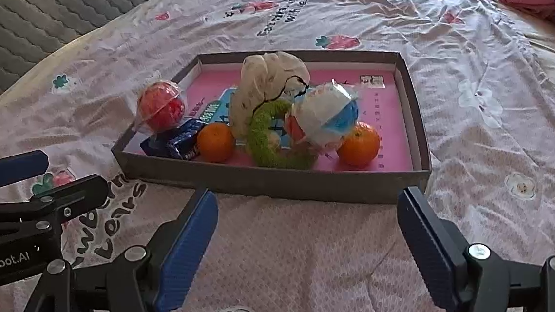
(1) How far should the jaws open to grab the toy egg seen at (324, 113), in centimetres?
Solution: Probably around 4.8 centimetres.
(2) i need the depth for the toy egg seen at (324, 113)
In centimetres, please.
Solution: The camera is 21.7 centimetres from the toy egg seen at (324, 113).
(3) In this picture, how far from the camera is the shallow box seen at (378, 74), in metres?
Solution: It's 0.401 metres away.
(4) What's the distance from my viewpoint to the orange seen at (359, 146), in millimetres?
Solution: The depth is 250 millimetres.
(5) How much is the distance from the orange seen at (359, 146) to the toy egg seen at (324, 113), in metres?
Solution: 0.054 metres or so.
